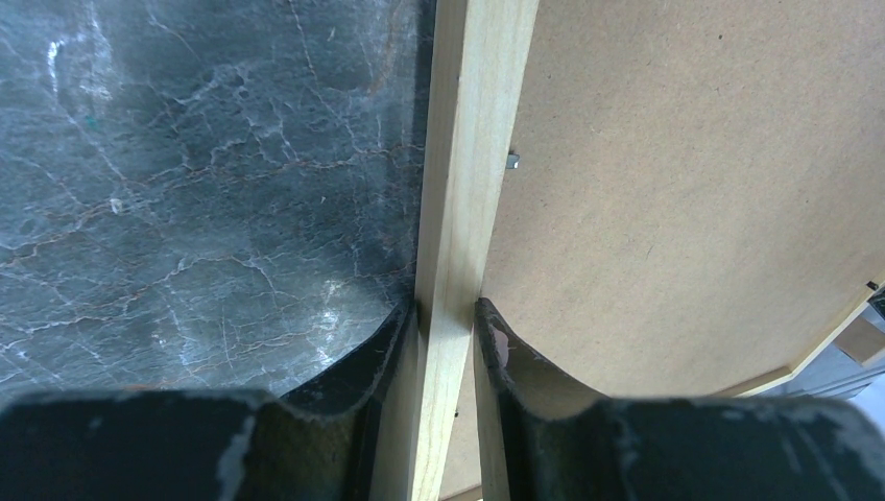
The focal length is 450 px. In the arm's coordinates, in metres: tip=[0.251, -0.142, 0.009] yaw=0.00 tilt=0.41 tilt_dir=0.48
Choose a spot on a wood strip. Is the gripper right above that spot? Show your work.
Wood strip: at (483, 26)
Where the gripper would land: (443, 307)
Gap right in the picture ~ 0.008 m
Gap up in the picture ~ 0.086 m
Picture right, in the arm's axes = (cos(yaw), sin(yaw)) = (cos(0.00), sin(0.00)) = (1.000, 0.000)
Picture up, in the arm's axes = (-sin(yaw), cos(yaw)) = (0.000, 1.000)
Move = gap right * picture right + gap up * picture up = 0.008 * (1.000, 0.000) + 0.086 * (0.000, 1.000) = (0.008, 0.086) m
Target = tip + move = (0.251, -0.142) + (0.008, 0.086) = (0.259, -0.056) m
Length of the move = sqrt(0.008**2 + 0.086**2) = 0.086 m
Lined up (within 0.02 m)? 0.086 >= 0.02, so no
